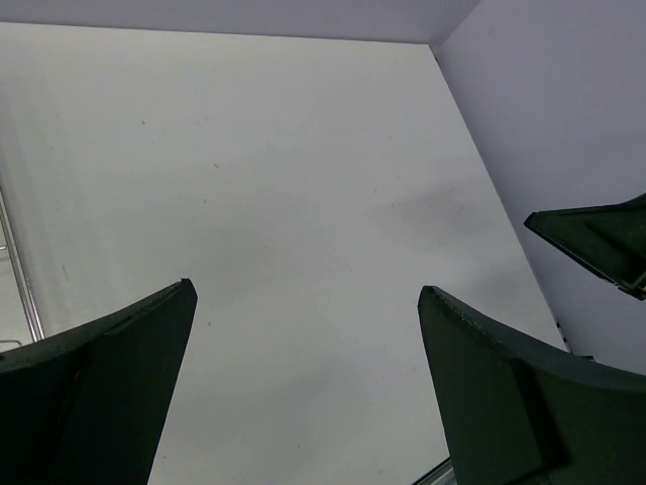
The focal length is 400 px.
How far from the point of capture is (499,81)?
774 mm

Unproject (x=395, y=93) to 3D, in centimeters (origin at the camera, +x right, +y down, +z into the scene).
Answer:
(13.8, -28.3, 73.6)

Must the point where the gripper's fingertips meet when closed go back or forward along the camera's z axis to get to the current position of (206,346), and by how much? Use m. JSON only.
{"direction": "forward", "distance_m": 0.306}

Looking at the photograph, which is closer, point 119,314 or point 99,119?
point 119,314

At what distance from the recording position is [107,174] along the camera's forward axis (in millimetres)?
466

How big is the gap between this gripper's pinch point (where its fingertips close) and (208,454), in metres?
0.362

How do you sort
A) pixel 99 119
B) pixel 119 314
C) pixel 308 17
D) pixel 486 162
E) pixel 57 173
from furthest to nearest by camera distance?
pixel 486 162
pixel 308 17
pixel 99 119
pixel 57 173
pixel 119 314

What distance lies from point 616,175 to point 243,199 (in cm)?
60.5

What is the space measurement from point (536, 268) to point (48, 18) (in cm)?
89.9

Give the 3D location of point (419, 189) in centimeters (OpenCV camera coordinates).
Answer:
(17.0, -9.6, 68.5)

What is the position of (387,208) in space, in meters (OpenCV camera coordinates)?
(0.106, -0.059, 0.639)

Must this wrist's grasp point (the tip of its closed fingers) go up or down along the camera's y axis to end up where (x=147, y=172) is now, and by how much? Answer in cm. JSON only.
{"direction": "up", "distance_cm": 10.8}

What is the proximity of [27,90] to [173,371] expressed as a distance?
49.2 centimetres

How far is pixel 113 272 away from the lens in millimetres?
437

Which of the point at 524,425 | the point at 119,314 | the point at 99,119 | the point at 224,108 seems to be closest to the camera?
the point at 524,425

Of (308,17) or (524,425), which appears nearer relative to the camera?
(524,425)

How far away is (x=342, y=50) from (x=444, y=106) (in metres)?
0.235

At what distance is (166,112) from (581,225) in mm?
491

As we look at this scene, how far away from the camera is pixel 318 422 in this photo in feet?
1.588

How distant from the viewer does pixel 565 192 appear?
718mm

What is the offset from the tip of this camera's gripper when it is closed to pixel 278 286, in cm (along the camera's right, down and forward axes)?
(-5.1, 3.6, 36.6)

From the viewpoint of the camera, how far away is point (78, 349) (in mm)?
85

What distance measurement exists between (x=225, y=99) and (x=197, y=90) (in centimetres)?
4.0

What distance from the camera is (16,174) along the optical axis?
0.424 meters

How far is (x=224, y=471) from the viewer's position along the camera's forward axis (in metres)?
0.424

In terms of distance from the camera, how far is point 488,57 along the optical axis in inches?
30.79
